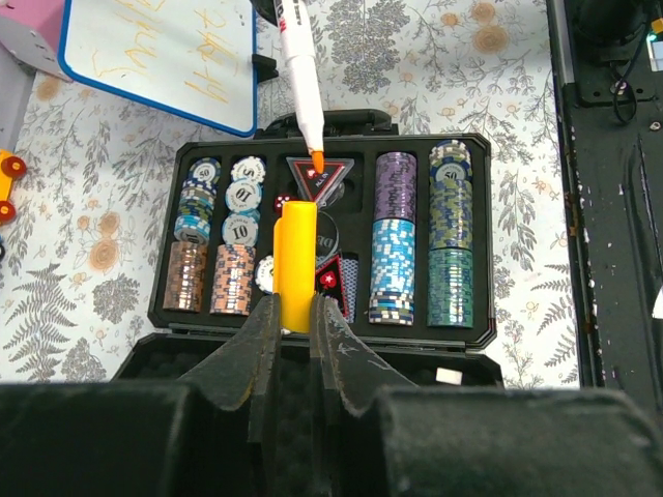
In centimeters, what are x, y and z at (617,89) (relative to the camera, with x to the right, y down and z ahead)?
(29.7, -16.5, 47.7)

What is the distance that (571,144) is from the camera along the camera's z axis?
1.586 ft

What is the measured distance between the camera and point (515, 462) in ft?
0.104

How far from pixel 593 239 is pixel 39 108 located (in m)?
0.728

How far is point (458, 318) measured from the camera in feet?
1.264

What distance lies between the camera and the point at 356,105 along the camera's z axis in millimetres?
538

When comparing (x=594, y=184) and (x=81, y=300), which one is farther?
(x=81, y=300)

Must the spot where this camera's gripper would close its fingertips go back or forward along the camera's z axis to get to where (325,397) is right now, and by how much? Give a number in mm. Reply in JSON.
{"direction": "back", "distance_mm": 79}

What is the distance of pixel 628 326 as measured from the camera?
0.422m

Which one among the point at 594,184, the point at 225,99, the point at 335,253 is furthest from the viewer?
the point at 225,99

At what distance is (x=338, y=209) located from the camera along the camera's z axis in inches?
17.84

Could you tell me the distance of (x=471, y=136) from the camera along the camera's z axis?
44.6 centimetres

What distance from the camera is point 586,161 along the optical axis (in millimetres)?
473

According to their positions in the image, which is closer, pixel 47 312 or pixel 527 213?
pixel 527 213

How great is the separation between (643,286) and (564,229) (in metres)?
0.086

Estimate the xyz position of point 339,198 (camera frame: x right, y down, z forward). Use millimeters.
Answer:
(7, -51, 457)

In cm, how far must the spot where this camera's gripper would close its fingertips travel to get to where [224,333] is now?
30.2

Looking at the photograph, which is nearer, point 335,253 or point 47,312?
point 335,253

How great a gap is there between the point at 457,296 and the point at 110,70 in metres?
0.386

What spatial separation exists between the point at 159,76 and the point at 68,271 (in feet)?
0.879

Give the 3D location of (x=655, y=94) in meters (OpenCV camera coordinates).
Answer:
(0.336, -0.160, 0.478)

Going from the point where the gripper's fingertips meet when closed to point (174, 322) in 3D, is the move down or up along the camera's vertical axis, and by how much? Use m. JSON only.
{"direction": "down", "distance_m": 0.054}

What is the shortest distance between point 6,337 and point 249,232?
0.345m

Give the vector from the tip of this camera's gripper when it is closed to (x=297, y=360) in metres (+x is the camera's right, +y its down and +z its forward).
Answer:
(-0.021, 0.084, 0.261)

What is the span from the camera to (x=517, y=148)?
49.0 cm

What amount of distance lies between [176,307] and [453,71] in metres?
0.408

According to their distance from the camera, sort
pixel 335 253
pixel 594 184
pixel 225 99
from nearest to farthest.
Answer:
pixel 335 253, pixel 594 184, pixel 225 99
